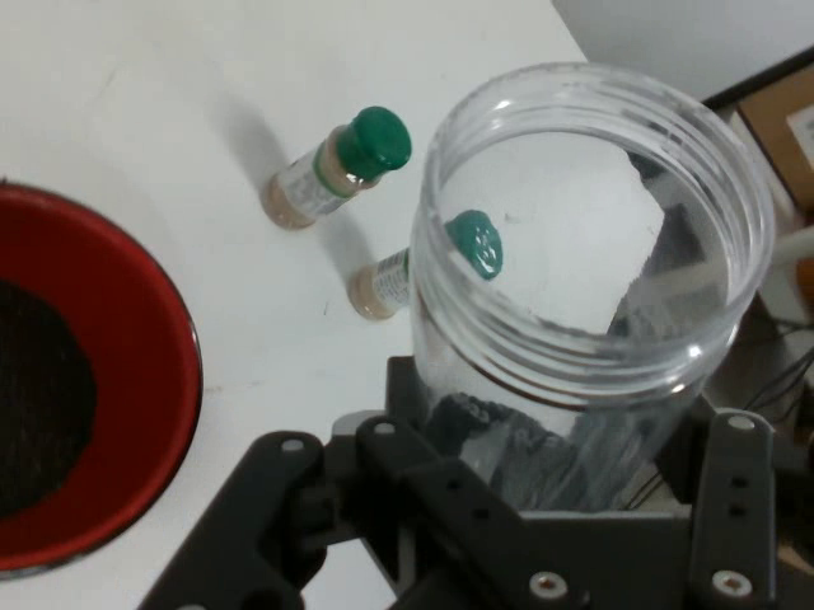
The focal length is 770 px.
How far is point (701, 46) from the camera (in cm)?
94.9
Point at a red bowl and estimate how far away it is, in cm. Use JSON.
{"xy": [141, 420], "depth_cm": 34.4}
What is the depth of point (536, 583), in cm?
9.3
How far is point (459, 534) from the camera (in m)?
0.103
